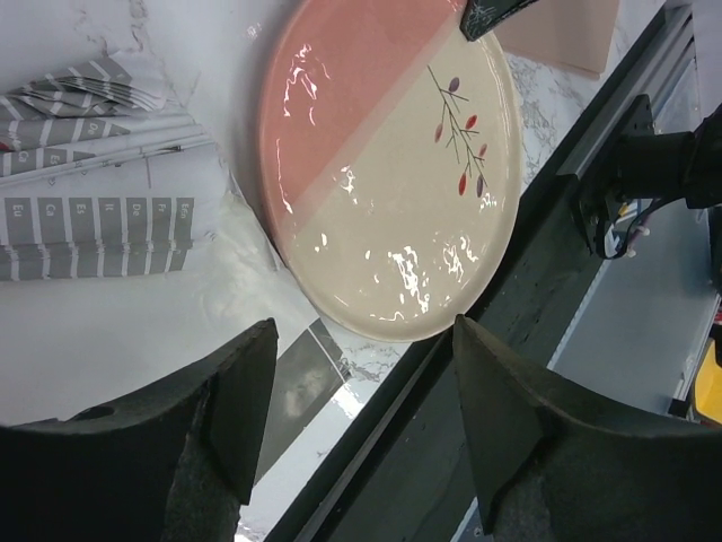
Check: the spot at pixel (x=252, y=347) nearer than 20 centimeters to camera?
Yes.
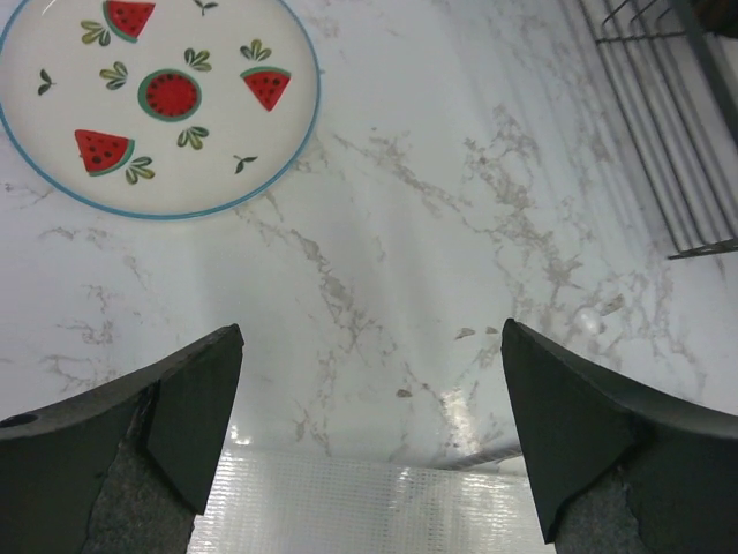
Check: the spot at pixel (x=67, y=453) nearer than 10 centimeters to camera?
Yes.
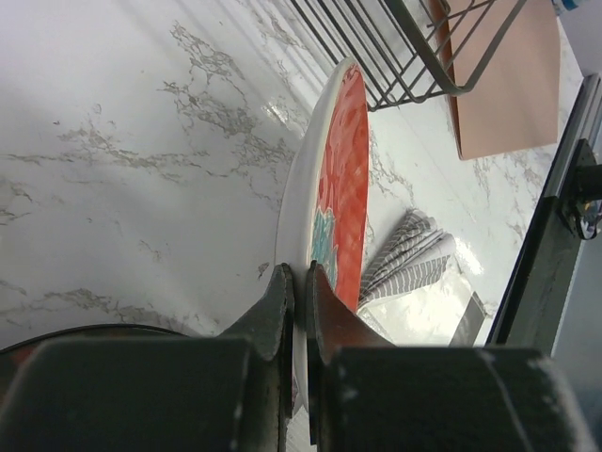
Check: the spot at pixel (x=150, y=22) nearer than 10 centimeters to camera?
No.
